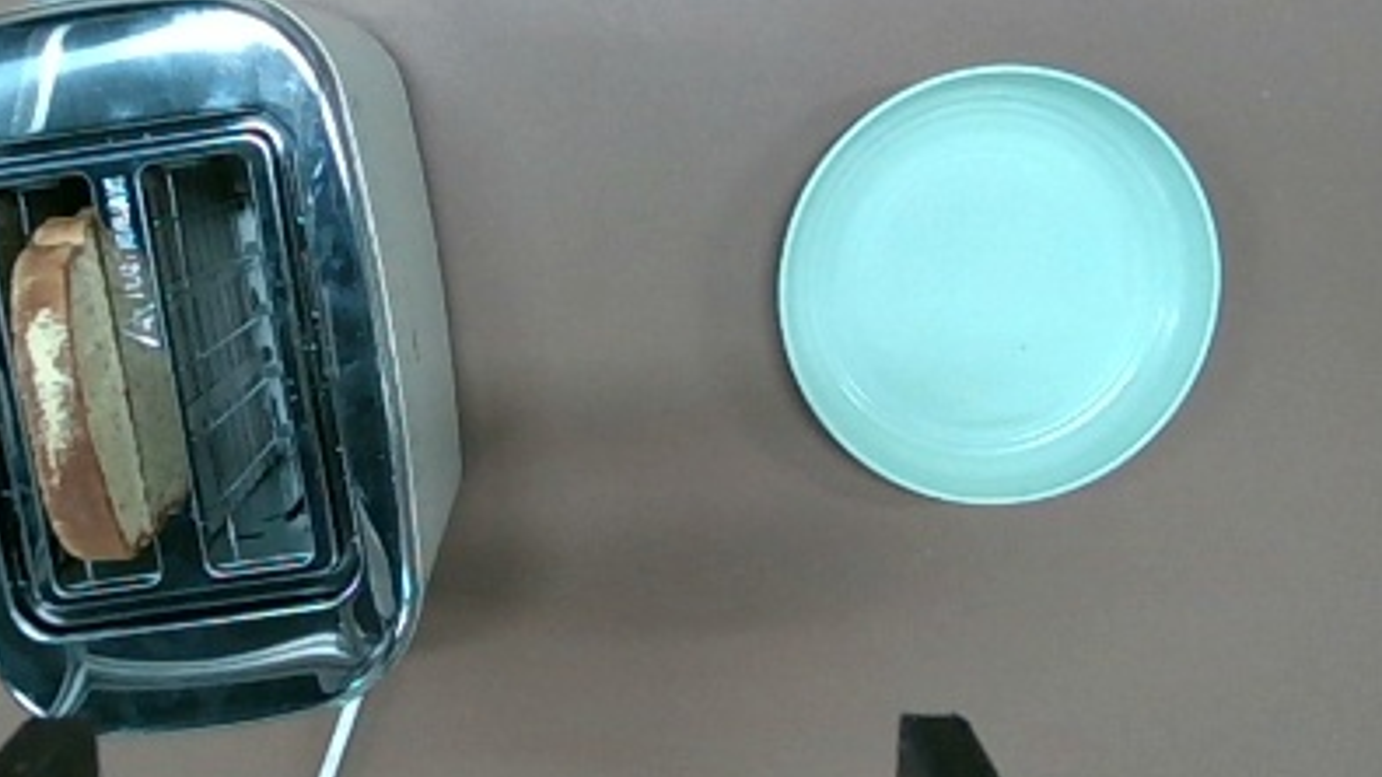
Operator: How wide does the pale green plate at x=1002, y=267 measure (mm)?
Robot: 197 mm.
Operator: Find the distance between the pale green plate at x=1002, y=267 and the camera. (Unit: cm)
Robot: 61.8 cm.
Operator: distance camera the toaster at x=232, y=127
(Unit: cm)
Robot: 43.2 cm.
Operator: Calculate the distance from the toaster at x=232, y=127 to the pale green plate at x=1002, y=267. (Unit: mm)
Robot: 358 mm.
